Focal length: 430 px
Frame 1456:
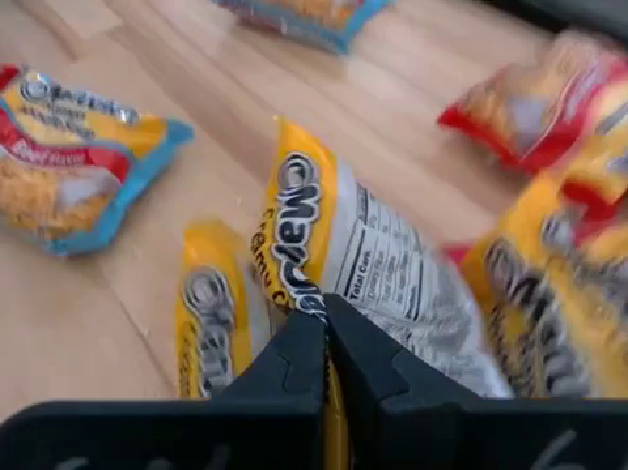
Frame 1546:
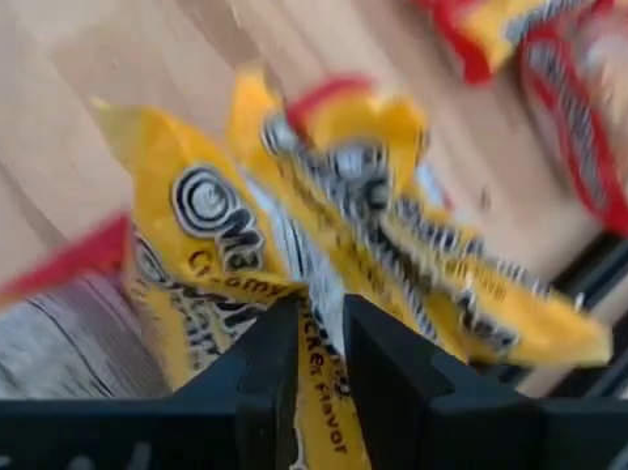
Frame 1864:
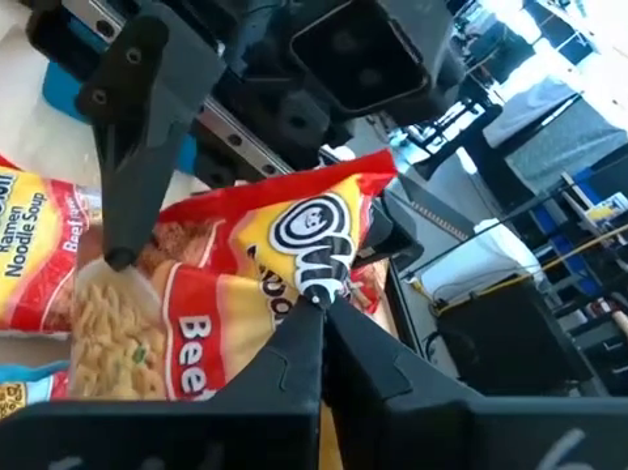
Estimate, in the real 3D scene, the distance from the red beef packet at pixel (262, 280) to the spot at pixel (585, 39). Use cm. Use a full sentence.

Measured point to point, the red beef packet at pixel (262, 280) and the spot at pixel (585, 39) are 596.7 cm apart.

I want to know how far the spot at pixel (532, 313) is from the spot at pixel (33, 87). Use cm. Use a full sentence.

Going straight from the spot at pixel (532, 313) to the spot at pixel (33, 87) covers 237.2 cm.

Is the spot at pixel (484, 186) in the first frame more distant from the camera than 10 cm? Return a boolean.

true

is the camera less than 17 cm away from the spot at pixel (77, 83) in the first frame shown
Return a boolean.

false

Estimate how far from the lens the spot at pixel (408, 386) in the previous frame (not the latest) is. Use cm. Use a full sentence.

The photo places the spot at pixel (408, 386) in the previous frame (not the latest) at a depth of 6.8 cm.

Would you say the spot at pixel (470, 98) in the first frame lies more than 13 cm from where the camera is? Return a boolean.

true

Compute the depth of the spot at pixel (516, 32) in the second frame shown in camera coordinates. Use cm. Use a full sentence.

The range from the camera to the spot at pixel (516, 32) in the second frame shown is 23.5 cm.

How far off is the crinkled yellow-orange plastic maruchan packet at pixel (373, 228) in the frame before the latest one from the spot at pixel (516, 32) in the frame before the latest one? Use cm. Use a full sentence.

The crinkled yellow-orange plastic maruchan packet at pixel (373, 228) in the frame before the latest one lies at a distance from the spot at pixel (516, 32) in the frame before the latest one of about 17.2 cm.

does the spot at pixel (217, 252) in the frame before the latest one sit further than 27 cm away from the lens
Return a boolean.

false

